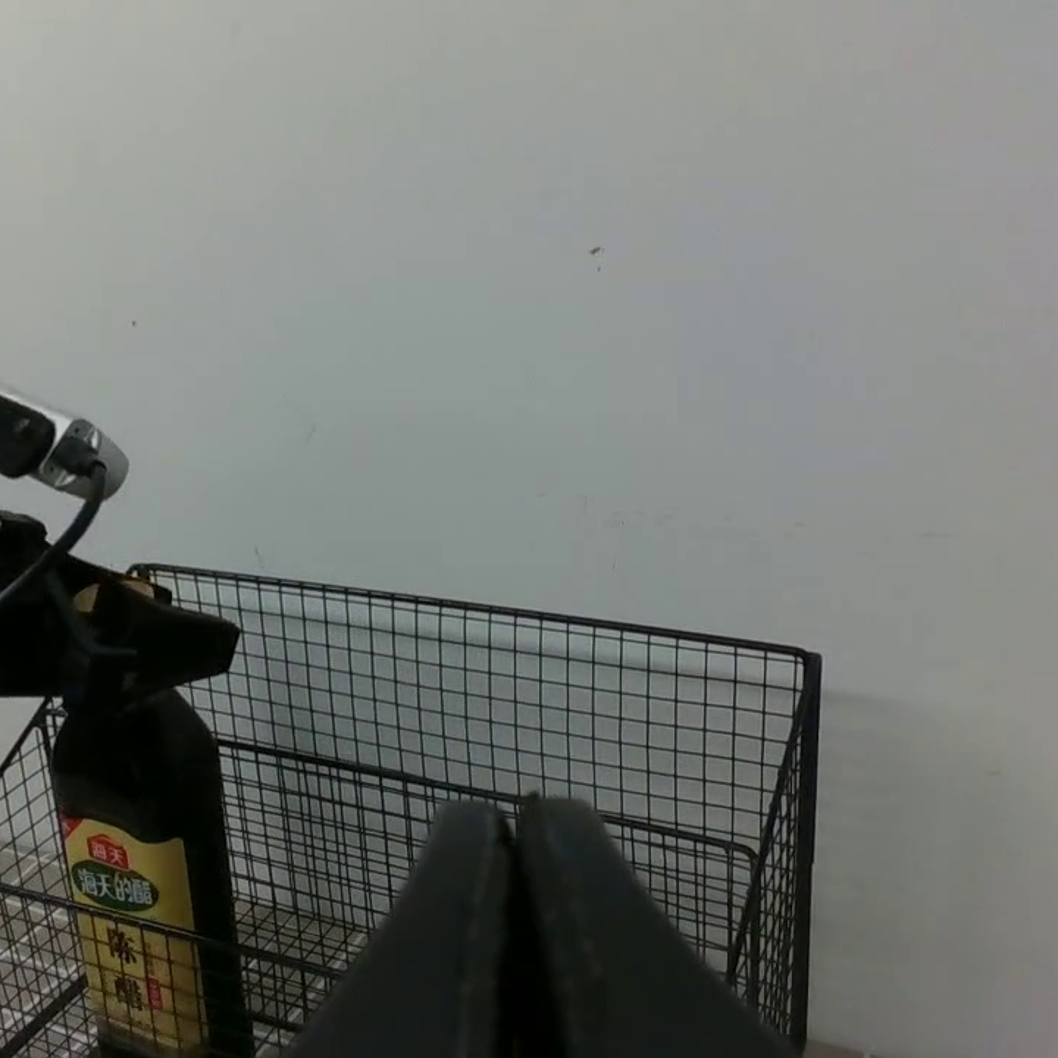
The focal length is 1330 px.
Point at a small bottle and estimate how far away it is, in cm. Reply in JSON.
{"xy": [138, 751], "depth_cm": 56.2}
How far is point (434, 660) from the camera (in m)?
0.717
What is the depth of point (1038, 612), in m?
0.563
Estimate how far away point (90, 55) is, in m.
0.685
